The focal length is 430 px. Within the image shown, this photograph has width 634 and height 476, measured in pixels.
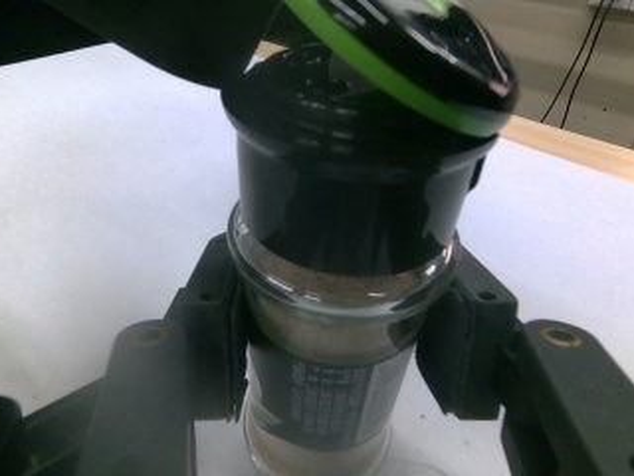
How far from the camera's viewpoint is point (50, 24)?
2.166ft

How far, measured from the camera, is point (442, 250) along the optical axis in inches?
2.66

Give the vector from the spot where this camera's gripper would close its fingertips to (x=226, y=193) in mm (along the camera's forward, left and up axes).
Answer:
(113, 50, 30)

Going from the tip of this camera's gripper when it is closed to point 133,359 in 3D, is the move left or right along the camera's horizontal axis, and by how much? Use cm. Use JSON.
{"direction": "left", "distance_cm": 2.8}

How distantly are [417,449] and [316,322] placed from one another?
8.6 centimetres

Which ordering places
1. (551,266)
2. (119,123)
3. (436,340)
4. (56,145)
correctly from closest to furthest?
1. (436,340)
2. (551,266)
3. (56,145)
4. (119,123)

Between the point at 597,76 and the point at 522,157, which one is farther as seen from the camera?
the point at 597,76

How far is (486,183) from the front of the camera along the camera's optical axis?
0.809 ft

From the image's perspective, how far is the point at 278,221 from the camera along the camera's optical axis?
5.8cm

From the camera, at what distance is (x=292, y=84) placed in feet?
0.177

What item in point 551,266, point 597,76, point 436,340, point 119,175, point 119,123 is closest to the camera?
point 436,340

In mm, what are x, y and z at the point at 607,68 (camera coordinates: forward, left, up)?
(1140, -743, 435)

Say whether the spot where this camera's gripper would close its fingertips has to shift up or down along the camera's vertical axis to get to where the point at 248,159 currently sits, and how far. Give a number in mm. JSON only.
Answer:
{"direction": "up", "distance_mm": 17}

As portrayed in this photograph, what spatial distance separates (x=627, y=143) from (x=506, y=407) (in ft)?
4.691

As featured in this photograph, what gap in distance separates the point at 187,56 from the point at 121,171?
195 millimetres

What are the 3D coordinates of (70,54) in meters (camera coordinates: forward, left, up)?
(0.389, 0.232, 0.172)

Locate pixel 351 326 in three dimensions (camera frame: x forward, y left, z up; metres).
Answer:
(0.064, -0.005, -0.013)

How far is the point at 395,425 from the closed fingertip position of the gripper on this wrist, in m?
0.059

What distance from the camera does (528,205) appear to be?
0.232 metres

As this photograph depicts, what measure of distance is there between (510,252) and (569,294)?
3.0 centimetres

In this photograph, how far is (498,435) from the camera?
0.436 ft

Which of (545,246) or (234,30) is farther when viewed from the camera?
(545,246)

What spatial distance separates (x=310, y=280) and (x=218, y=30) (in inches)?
1.55

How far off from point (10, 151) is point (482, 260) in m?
0.270

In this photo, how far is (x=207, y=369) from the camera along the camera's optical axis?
0.234ft

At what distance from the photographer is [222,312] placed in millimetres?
69
